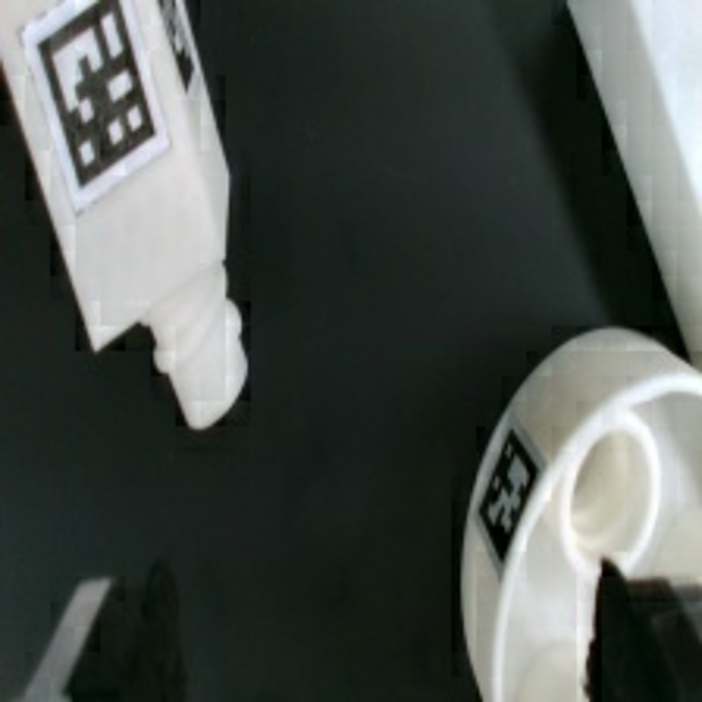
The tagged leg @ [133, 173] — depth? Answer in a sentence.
It's about 5 in away.
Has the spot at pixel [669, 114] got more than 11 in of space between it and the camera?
No
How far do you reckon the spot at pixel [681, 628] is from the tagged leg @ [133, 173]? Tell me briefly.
5 in
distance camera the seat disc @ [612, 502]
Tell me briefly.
Roughly 6 in.
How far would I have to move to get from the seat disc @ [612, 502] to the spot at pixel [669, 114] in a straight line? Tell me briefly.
3 in
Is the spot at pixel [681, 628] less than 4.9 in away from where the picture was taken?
Yes
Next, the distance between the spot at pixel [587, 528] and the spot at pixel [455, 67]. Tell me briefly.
Roughly 4 in in a straight line.
